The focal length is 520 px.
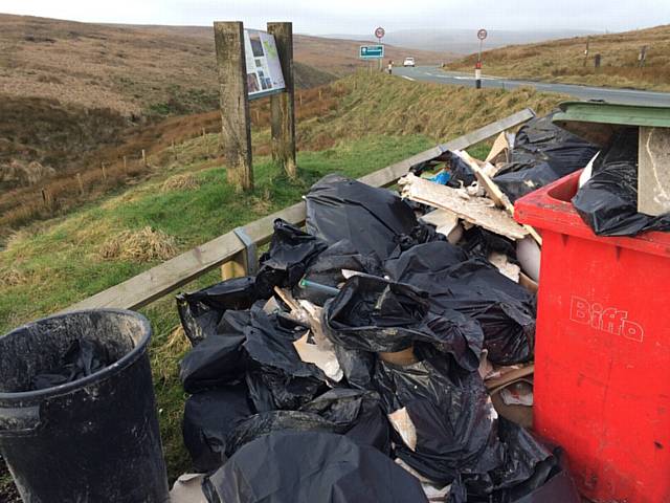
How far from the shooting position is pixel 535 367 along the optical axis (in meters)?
2.26

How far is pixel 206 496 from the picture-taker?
1.86m

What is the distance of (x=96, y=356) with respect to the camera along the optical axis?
202 cm

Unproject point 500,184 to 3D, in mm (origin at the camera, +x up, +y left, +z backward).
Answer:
(507, -1265, -3975)

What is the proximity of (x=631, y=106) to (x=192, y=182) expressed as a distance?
22.8 ft

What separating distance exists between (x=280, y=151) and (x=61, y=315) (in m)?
5.94

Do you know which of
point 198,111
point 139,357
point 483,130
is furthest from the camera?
point 198,111

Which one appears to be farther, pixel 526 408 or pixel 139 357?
pixel 526 408

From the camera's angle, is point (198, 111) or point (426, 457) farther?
point (198, 111)

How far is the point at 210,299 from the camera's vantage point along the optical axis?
3.06 meters

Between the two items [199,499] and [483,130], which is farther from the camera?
[483,130]

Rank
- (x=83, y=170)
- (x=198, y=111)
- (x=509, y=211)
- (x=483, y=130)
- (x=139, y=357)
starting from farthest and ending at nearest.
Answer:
(x=198, y=111), (x=83, y=170), (x=483, y=130), (x=509, y=211), (x=139, y=357)

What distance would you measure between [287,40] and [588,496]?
6.49 meters

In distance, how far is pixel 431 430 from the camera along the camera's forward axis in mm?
2160

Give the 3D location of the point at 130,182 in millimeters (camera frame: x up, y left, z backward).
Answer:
(1851, 5524, -14070)

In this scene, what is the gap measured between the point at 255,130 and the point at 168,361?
52.0 feet

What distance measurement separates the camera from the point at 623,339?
6.19 ft

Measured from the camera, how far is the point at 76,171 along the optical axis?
20.6 metres

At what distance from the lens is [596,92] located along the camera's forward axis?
722 inches

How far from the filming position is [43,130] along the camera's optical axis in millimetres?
25875

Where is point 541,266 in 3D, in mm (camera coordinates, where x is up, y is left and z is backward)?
(-61, -833, -2100)

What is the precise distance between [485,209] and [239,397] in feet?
7.06

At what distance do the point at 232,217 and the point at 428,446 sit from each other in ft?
14.4
